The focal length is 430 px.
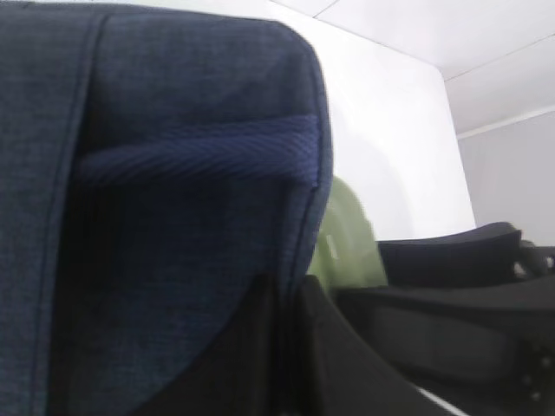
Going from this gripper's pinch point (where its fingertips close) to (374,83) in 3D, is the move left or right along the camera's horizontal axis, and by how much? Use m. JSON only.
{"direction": "right", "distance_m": 0.141}

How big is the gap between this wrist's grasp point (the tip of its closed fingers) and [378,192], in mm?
479

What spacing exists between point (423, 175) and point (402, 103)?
0.119 m

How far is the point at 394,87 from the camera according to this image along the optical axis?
673mm

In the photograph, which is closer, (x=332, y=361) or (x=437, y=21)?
(x=332, y=361)

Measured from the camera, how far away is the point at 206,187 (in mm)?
116

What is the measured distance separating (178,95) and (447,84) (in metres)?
0.852

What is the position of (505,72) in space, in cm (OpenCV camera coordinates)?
(44.5, -23.8, 84.1)

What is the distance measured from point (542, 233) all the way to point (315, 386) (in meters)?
1.123

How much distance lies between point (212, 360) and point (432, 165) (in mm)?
689

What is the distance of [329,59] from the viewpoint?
0.567m

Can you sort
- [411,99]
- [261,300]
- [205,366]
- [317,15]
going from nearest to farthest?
[205,366], [261,300], [317,15], [411,99]

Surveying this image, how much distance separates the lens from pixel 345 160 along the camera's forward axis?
0.542 m

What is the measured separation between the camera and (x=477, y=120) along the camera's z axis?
3.621 ft

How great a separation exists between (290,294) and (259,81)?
56 mm

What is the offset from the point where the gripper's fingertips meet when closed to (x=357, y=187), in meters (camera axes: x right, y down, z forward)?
(0.101, -0.040, 0.428)

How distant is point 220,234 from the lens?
118 millimetres

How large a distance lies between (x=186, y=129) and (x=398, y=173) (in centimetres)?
55.0

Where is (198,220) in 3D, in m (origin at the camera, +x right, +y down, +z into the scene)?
(-0.022, 0.007, 0.118)

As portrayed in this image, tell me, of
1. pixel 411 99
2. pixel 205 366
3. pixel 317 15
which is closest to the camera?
pixel 205 366

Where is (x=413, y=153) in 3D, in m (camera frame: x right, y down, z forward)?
(0.213, -0.063, 0.670)

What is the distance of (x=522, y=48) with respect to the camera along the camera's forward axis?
29.43 inches

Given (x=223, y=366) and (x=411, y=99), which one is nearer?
(x=223, y=366)

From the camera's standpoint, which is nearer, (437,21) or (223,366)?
(223,366)

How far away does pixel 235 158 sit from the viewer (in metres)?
0.111

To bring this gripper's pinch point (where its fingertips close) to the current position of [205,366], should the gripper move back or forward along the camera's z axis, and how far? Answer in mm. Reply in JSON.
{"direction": "back", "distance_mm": 46}

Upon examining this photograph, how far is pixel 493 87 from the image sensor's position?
90.4cm
